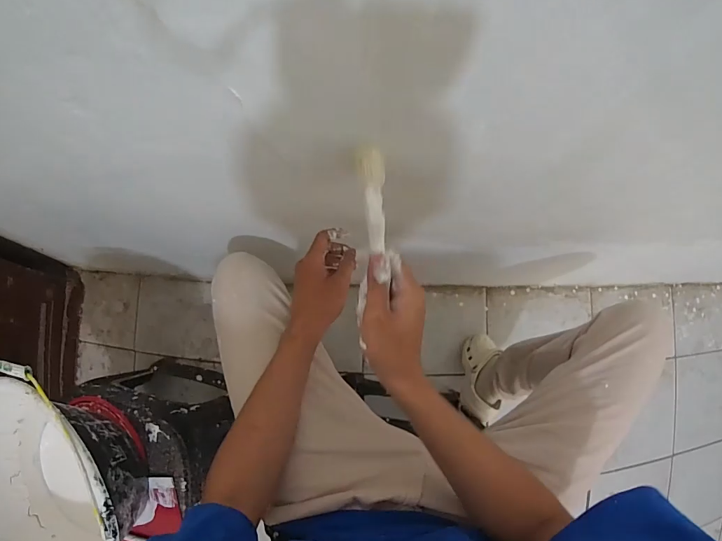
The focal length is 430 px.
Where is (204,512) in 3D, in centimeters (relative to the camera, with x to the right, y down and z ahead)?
(-14.7, 22.7, 33.6)

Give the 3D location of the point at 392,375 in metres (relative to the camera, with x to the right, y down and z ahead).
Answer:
(0.028, 0.096, 0.383)

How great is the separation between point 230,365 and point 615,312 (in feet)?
1.69

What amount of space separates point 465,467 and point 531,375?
403mm

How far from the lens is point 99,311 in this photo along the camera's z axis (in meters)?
1.07

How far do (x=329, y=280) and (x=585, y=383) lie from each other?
341 millimetres

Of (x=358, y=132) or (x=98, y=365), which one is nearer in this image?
(x=358, y=132)

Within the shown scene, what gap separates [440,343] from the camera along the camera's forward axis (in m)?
1.04

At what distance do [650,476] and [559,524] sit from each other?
957 mm

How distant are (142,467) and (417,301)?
1.576 feet

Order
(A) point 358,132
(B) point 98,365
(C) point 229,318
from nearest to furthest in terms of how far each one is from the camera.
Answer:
(A) point 358,132
(C) point 229,318
(B) point 98,365

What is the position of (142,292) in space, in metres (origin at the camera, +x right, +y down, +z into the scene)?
(-0.599, 0.070, 1.072)

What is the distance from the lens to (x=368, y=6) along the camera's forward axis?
0.20 metres

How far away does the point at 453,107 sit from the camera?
300mm

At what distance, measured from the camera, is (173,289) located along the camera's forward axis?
107.5 cm

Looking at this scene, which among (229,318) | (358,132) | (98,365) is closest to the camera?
(358,132)

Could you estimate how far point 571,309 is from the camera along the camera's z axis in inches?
41.69

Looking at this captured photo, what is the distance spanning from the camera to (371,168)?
1.190 ft

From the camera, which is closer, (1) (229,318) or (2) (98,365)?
(1) (229,318)

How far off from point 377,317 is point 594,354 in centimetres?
30.6

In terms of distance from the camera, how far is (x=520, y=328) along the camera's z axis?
1.04 m

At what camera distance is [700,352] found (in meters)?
1.02
